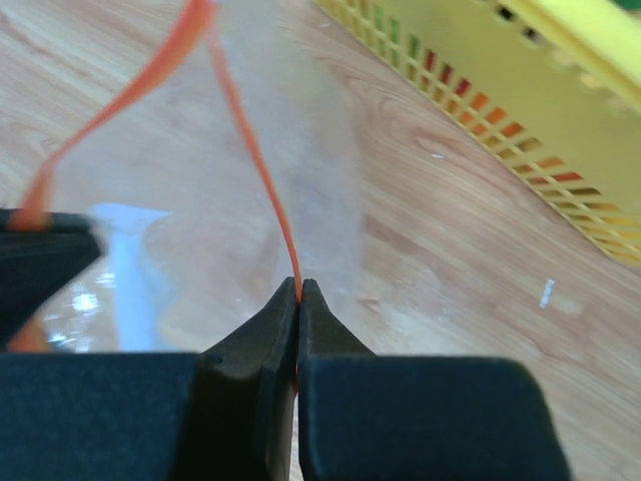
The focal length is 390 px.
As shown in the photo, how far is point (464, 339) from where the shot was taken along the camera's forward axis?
13.93 inches

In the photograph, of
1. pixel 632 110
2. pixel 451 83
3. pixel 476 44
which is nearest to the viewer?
pixel 632 110

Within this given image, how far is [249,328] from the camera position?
9.5 centimetres

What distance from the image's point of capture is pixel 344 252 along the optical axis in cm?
36.8

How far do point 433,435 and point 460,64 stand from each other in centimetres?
25.6

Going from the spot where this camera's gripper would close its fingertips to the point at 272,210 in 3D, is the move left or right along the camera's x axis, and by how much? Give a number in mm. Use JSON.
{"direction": "left", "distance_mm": 37}

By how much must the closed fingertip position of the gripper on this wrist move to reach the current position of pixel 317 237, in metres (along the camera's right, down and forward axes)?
(0.007, -0.019, 0.221)

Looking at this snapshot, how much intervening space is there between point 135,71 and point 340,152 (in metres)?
0.227

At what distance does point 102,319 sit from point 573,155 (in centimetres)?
42.7

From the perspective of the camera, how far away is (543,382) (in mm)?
345

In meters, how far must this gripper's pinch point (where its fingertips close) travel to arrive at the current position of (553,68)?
0.150

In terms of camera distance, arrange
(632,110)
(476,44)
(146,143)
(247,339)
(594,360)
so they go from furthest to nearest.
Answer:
(146,143)
(594,360)
(476,44)
(632,110)
(247,339)

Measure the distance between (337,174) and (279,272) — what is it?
0.352ft

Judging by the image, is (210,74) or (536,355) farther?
(210,74)

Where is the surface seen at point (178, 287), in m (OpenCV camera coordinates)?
(-0.138, 0.049, 0.386)

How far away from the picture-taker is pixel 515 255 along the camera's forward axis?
349 millimetres

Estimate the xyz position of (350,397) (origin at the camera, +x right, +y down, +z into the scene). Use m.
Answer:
(0.003, 0.013, 0.031)

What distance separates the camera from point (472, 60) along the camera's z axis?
224 mm

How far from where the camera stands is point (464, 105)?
29.3 cm

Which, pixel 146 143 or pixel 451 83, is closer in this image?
pixel 451 83

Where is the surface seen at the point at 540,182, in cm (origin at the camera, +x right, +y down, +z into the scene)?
(17.8, -4.4, 30.9)

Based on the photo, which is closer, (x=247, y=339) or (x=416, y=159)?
(x=247, y=339)

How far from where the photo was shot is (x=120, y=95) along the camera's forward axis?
0.401 metres

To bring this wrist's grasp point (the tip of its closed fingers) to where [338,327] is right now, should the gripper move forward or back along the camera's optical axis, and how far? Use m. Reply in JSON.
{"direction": "back", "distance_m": 0.053}

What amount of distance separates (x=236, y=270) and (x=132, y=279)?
10.9 centimetres

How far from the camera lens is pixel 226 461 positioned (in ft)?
0.157

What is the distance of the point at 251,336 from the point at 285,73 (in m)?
0.339
